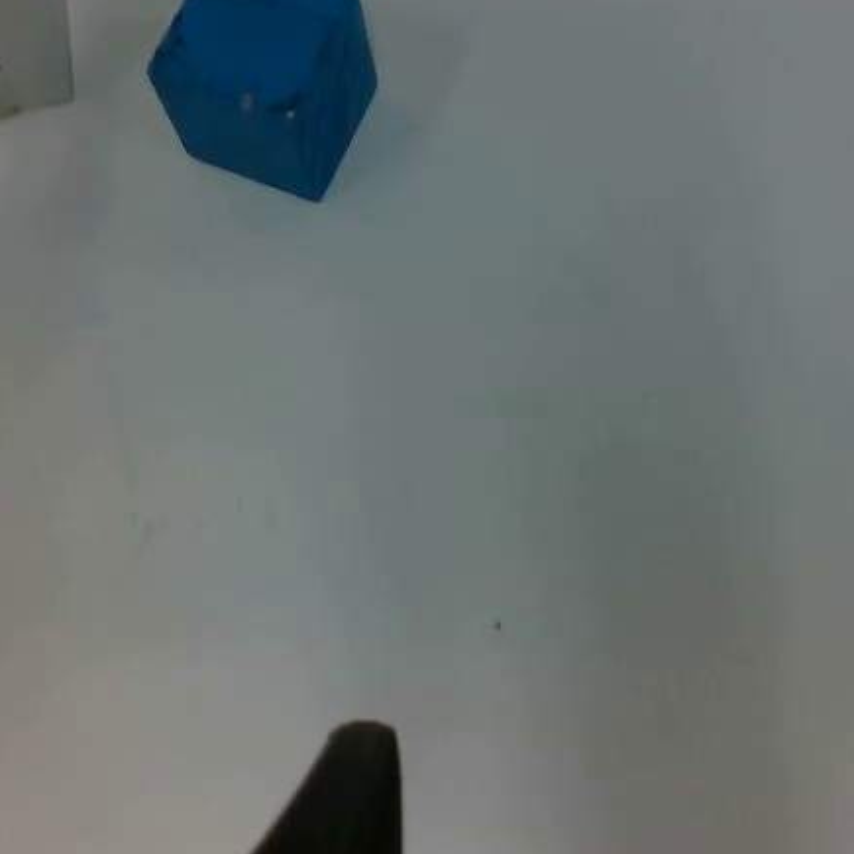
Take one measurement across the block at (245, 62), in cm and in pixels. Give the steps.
Actual size ≈ 7.0 cm
Edge pixels: (165, 33), (367, 108)
Size in pixels = √((367 − 165)² + (108 − 33)²) = 215 px
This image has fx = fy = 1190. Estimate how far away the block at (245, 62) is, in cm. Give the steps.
Distance from the camera = focal length × actual size ÷ size in pixels = 1190 × 7.0 ÷ 215 = 38.7 cm
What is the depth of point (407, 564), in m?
0.358
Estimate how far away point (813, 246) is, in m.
0.380
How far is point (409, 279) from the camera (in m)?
0.387
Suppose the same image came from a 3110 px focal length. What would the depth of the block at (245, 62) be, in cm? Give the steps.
Distance from the camera = focal length × actual size ÷ size in pixels = 3110 × 7.0 ÷ 215 = 101.3 cm
